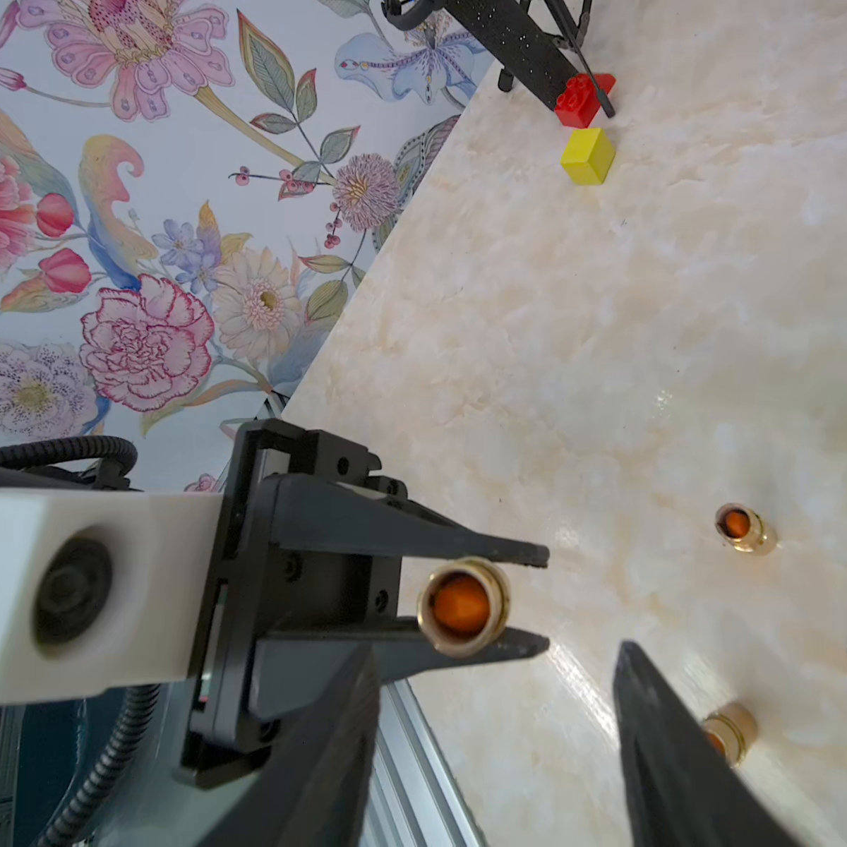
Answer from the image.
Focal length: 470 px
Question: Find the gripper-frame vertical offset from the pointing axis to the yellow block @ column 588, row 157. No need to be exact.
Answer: You'd move 8 centimetres up.

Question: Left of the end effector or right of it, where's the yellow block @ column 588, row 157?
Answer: Going by the photo, right.

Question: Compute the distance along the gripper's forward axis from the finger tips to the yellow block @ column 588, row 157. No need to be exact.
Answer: Close to 36 centimetres.

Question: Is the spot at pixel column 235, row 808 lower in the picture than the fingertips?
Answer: Yes.

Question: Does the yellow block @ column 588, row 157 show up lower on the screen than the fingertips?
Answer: No.

